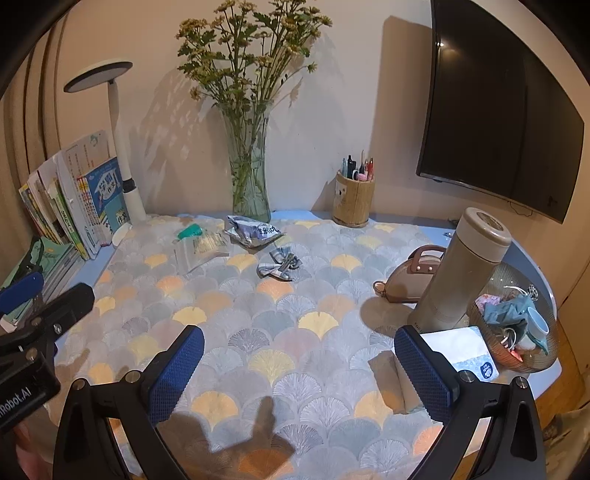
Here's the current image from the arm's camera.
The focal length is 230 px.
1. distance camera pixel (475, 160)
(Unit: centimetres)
38.9 centimetres
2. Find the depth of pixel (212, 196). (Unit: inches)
22.0 inches
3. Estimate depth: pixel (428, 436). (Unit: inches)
7.1 inches
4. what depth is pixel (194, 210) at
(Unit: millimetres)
580 millimetres
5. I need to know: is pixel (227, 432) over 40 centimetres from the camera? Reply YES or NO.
NO
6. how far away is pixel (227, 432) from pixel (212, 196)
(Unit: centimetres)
53.6 centimetres
